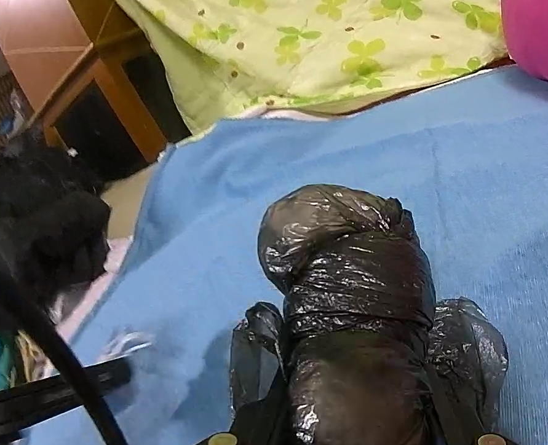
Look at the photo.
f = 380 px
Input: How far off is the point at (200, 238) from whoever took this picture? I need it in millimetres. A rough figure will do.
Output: 508 mm
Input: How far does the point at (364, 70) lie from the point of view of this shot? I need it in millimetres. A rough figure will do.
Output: 700 mm
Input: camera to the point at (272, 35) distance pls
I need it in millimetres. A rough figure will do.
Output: 792 mm
